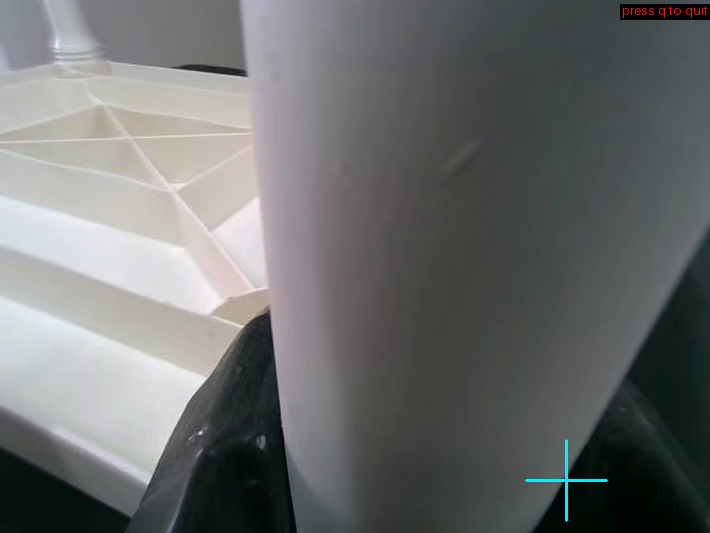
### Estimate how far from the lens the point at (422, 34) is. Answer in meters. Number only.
0.040

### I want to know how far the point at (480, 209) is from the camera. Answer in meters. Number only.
0.046

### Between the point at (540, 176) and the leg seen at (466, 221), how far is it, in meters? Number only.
0.008

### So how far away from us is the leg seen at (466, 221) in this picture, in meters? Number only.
0.047

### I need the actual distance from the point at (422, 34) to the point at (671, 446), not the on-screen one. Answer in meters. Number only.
0.059

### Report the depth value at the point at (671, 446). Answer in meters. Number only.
0.057

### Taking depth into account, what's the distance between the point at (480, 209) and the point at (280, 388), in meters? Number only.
0.036

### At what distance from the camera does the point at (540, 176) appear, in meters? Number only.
0.044

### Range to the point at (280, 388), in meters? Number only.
0.061

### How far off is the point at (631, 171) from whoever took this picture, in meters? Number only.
0.045

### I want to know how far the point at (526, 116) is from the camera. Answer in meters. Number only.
0.042

